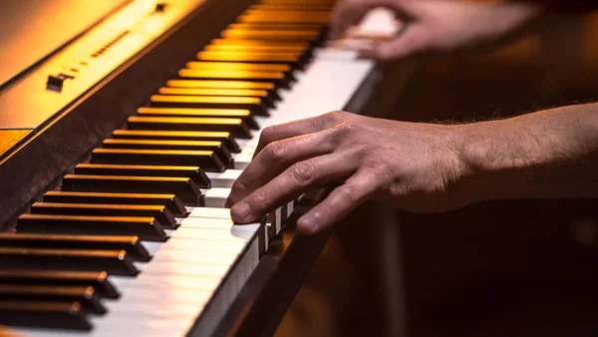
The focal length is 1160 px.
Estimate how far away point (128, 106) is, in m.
0.805
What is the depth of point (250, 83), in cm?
87.2
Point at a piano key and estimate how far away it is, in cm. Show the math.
Pixel: (93, 226)
Edge pixels: (17, 222), (162, 228)
Apparent size = √((162 − 17)² + (228 − 222)²) = 145 px
Actual size ≈ 8.3 cm
Depth = focal length × actual size / apparent size = 1160 × 8.3 / 145 = 66.4 cm
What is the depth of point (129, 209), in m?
0.674
